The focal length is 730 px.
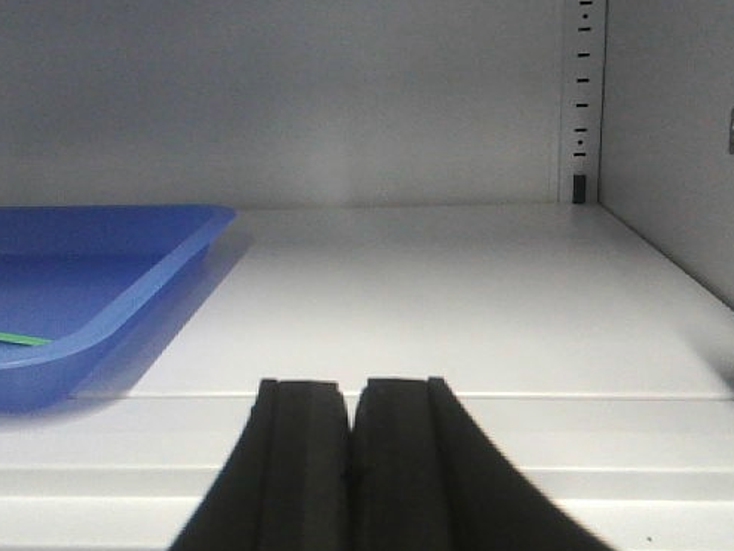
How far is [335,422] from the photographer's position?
0.342ft

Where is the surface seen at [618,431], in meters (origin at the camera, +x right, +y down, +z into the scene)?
(0.084, 0.052, 0.254)

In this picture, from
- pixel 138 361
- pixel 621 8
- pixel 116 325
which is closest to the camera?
pixel 116 325

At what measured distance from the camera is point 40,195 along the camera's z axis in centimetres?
64.0

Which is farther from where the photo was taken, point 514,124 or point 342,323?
point 514,124

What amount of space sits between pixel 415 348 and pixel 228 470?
0.234 meters

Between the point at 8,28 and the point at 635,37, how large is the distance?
494mm

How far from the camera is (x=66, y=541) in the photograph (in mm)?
212

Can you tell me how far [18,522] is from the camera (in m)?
0.220

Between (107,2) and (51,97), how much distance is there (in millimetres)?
94

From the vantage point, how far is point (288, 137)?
2.019 feet

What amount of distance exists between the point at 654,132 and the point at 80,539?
1.336 ft

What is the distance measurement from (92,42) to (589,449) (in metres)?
0.531

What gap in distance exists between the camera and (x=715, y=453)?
23.7cm

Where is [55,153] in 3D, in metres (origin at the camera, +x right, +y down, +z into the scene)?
(-0.268, -0.105, 0.629)

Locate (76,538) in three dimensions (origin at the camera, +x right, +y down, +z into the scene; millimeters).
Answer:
(-82, 74, 213)

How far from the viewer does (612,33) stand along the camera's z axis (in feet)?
1.831

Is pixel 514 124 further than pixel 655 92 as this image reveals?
Yes

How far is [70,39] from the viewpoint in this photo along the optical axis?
0.602 meters

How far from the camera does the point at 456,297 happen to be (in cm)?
38.8

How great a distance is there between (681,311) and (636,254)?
100 millimetres

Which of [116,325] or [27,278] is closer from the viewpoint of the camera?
[116,325]

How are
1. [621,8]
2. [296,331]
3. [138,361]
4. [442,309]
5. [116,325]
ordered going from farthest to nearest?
[621,8]
[442,309]
[296,331]
[138,361]
[116,325]
